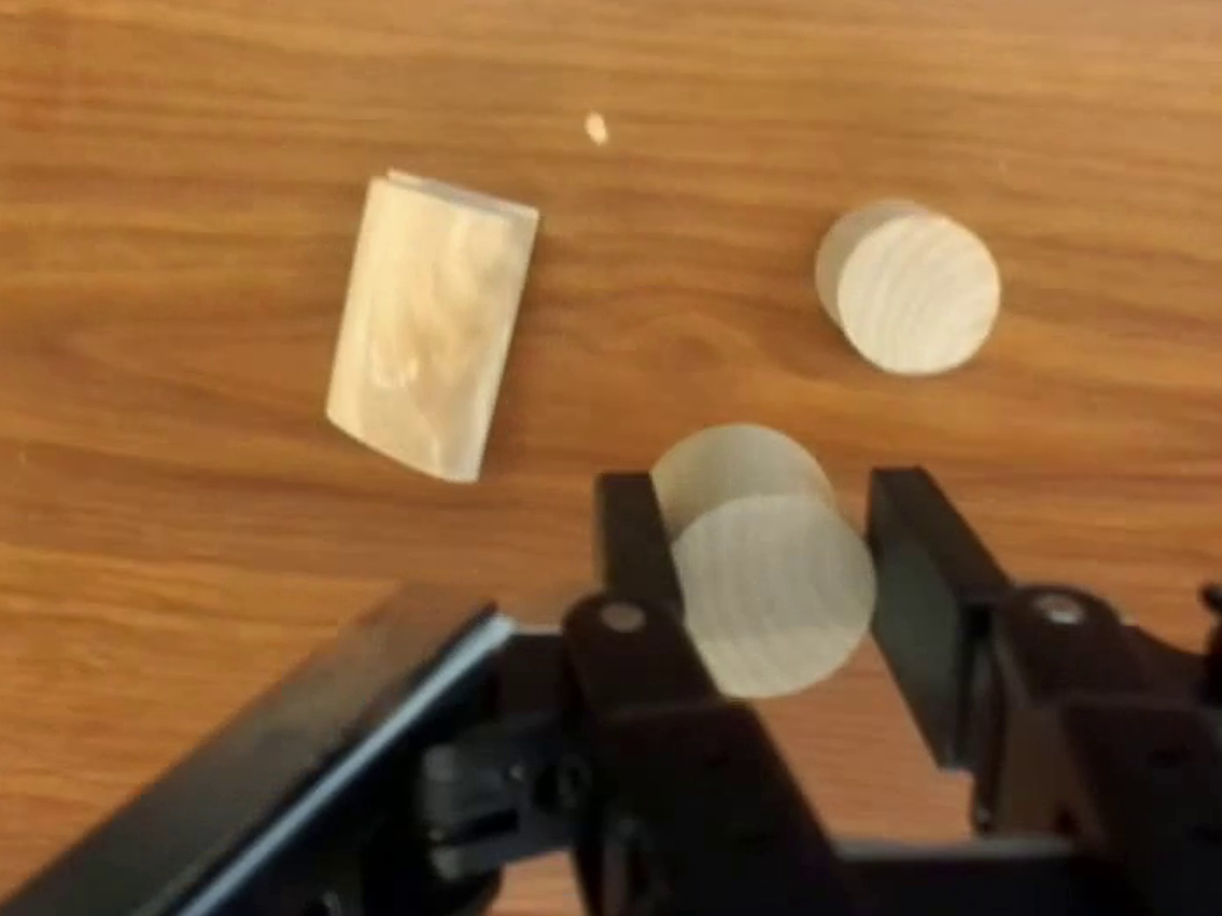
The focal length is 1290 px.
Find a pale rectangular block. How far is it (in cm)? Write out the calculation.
Position in the image: (442, 262)
Endpoints: (393, 458), (458, 188)
Size in pixels = √((458 − 393)² + (458 − 188)²) = 278 px
Real size ≈ 5.2 cm
Depth = focal length × real size ÷ size in pixels = 1290 × 5.2 ÷ 278 = 24.1 cm
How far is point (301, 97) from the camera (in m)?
0.261
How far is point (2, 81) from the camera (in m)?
0.263
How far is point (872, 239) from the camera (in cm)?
23.5
